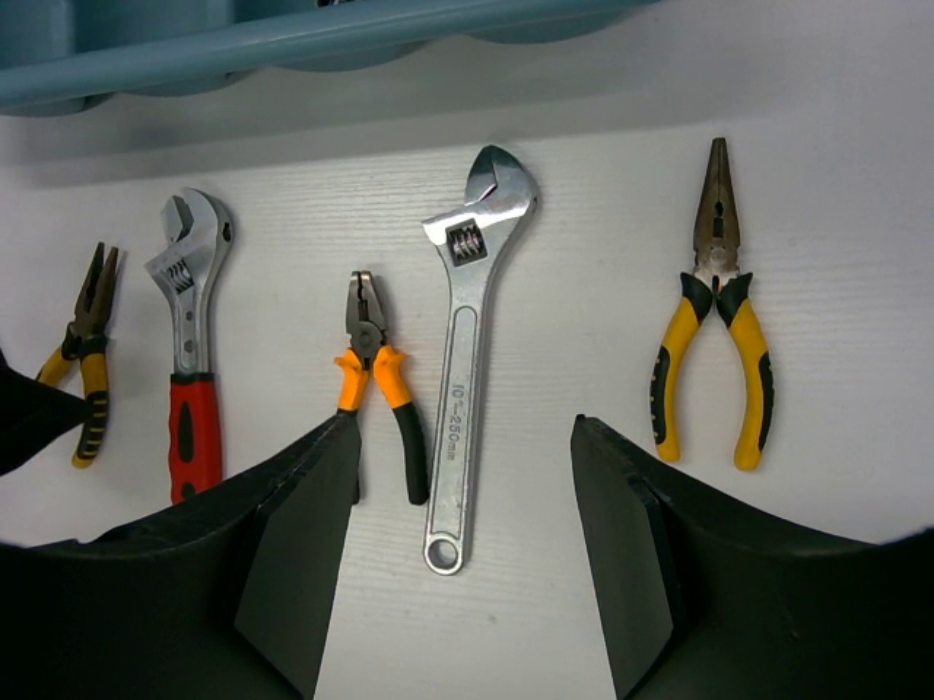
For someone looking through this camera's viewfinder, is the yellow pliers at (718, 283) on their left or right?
right
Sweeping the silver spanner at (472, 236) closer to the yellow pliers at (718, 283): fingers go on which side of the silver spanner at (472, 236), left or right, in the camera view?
left
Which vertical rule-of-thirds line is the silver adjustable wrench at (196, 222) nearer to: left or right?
left
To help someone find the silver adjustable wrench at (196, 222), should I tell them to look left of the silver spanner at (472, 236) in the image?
yes
